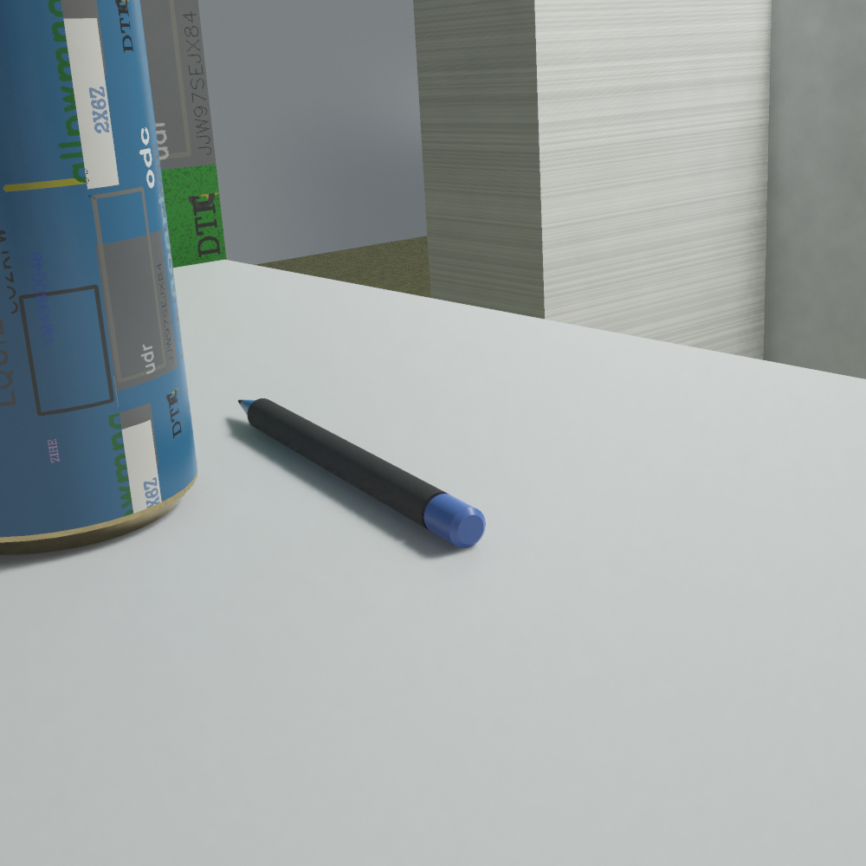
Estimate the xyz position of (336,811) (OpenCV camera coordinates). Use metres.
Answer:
(-0.011, 0.042, 0.133)

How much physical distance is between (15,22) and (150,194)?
0.119 ft

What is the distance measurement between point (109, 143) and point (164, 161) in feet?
1.114

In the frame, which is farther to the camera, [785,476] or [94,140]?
[785,476]

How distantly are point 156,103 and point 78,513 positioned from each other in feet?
1.153

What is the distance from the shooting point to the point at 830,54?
115.7 cm

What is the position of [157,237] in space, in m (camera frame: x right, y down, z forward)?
(-0.049, -0.034, 0.213)

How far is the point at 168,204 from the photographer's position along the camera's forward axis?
0.530 metres

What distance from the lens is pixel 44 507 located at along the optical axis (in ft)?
0.673

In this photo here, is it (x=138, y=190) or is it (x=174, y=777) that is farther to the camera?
(x=138, y=190)

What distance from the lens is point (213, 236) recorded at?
1.793 feet

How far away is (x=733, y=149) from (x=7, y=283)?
1105 mm

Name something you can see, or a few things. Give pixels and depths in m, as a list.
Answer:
- pen (370, 474): 0.224 m

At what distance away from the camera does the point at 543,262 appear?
107.7cm

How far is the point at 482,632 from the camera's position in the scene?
0.566 feet

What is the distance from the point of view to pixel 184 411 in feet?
0.739

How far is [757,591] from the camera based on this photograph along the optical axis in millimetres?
180
